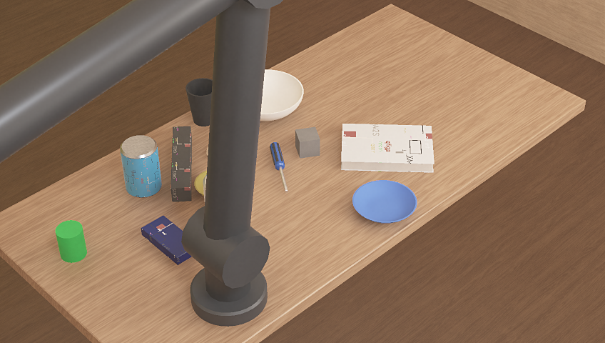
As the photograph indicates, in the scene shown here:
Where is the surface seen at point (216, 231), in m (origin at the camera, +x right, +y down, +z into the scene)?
(-0.145, 0.102, 1.766)

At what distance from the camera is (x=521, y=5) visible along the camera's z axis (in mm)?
4367

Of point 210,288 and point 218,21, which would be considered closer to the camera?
point 218,21

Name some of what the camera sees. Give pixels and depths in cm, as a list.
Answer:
- cup (200,100): 226.2 cm
- box (166,239): 201.1 cm

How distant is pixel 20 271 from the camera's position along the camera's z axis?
1994mm

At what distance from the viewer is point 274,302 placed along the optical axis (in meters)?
1.91

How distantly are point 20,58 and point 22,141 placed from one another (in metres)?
3.04

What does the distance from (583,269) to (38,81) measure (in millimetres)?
2348

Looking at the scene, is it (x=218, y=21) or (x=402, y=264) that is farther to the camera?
(x=402, y=264)

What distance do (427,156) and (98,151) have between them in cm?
186.5

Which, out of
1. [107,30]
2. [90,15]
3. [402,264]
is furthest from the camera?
[90,15]

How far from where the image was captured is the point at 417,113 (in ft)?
7.71

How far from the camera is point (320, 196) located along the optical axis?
2.13 meters

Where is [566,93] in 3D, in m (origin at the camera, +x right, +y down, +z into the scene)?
(0.607, -0.178, 2.406)

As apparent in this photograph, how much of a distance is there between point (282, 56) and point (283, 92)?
6.147 feet

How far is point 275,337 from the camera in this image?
3.09 metres

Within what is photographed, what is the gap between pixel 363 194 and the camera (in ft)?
6.95

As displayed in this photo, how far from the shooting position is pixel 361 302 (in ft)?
10.48
